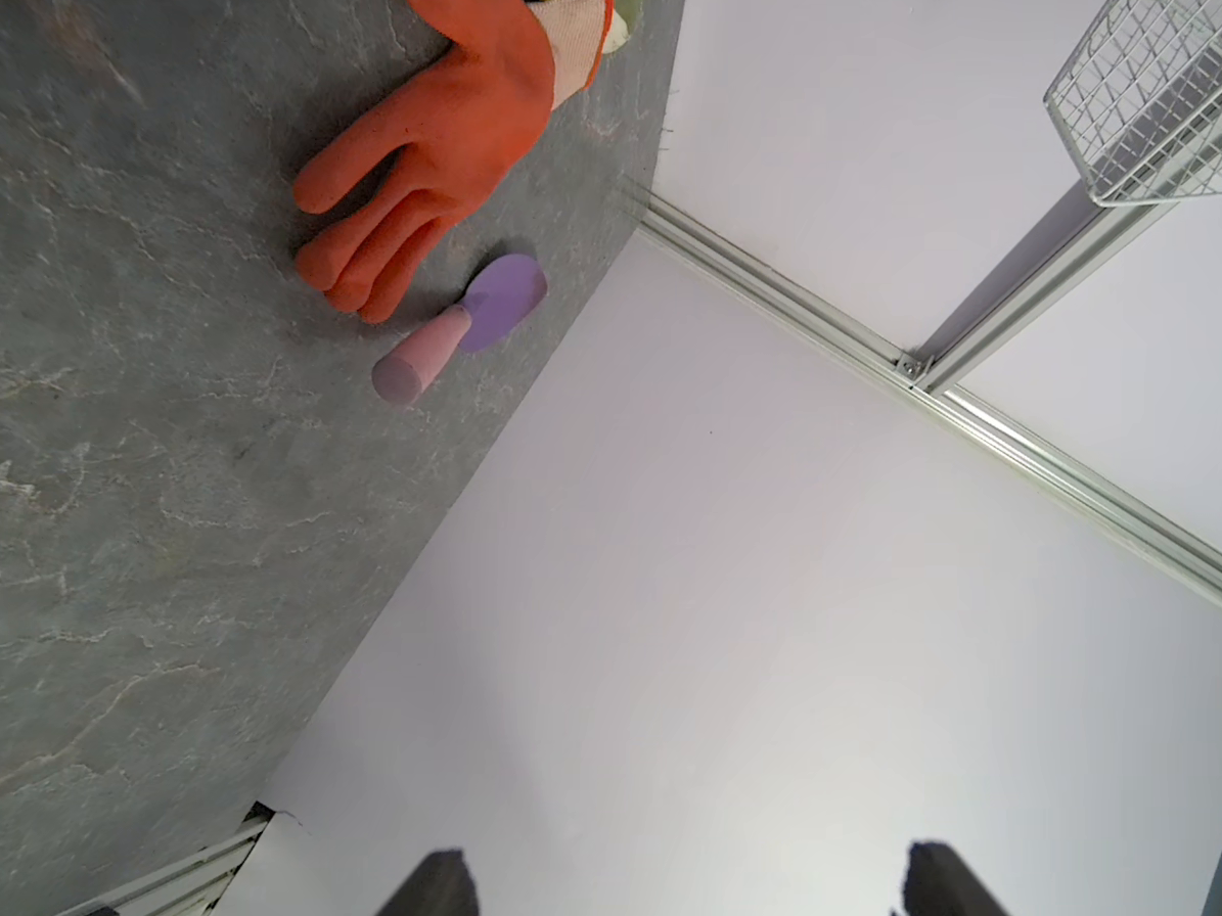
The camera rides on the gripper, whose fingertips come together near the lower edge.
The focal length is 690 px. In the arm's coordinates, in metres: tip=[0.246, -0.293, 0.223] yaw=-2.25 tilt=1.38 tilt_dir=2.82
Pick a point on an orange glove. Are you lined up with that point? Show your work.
Orange glove: pixel (461, 118)
Where the gripper would land if lowered straight down: left of the image
Error right in the image: about 0.125 m
Error up in the image: about -0.226 m
Image right, in the arm's axes = (cos(yaw), sin(yaw)) = (cos(-2.25), sin(-2.25)) = (-0.628, -0.778)
Image up, in the arm's axes = (-sin(yaw), cos(yaw)) = (0.778, -0.628)
Move = error right * image right + error up * image up = 0.125 * (-0.628, -0.778) + (-0.226) * (0.778, -0.628) = (-0.254, 0.045) m
Target = tip + move = (0.246, -0.293) + (-0.254, 0.045) = (-0.008, -0.248) m
Distance to move = sqrt((-0.254)^2 + 0.045^2) = 0.258 m
Lined up (within 0.02 m)? 0.258 >= 0.02, so no
